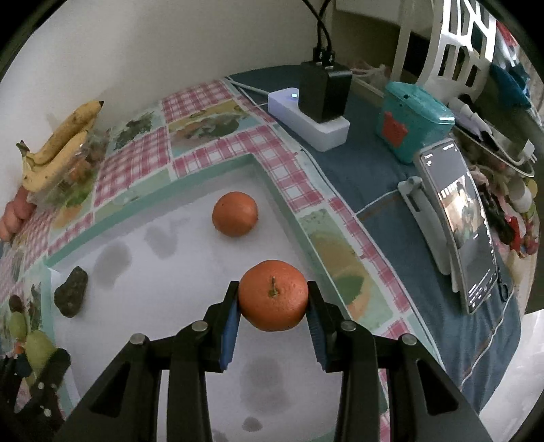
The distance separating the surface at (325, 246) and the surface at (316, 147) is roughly 4.8 inches.
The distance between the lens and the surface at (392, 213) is 7.2 inches.
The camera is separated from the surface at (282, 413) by 4.3 inches.
